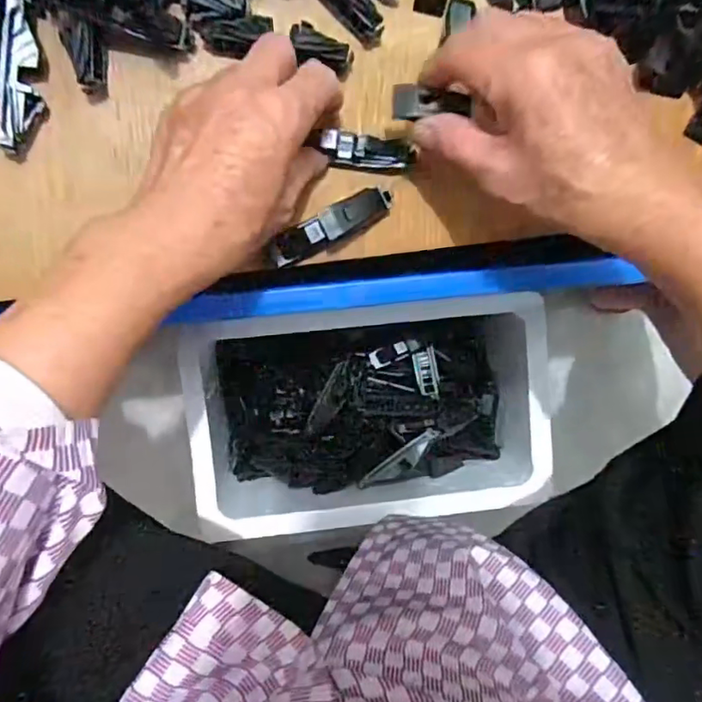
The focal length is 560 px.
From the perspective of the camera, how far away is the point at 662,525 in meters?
0.374

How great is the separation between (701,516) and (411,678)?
0.210 metres

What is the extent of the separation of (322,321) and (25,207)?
0.242m

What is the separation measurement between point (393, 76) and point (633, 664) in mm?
402

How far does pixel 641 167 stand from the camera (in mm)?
248

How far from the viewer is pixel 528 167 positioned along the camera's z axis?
25.8cm

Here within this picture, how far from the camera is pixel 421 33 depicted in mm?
330

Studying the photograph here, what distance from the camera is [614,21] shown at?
1.087ft

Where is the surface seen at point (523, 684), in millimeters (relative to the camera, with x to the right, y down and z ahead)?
(97, 189, 317)

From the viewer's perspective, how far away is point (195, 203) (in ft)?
0.803

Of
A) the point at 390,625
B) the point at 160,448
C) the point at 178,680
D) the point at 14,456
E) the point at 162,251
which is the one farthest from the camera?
the point at 160,448

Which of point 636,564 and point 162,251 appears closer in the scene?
point 162,251

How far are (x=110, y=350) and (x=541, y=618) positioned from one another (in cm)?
29.0

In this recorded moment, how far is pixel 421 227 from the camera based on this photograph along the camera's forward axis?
1.137ft

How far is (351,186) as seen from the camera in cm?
33.9

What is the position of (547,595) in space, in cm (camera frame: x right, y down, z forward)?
(12.0, 15.0, 34.6)

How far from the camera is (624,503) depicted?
1.282 ft

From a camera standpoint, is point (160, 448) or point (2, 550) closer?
point (2, 550)

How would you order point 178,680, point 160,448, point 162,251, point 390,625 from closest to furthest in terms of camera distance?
point 162,251
point 178,680
point 390,625
point 160,448

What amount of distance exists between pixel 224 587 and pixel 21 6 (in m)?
0.332

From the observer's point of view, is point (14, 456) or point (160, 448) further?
point (160, 448)

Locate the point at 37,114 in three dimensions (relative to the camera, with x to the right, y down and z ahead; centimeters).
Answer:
(-17.4, -13.1, 30.7)

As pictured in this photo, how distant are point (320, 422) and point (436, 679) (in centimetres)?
25.4
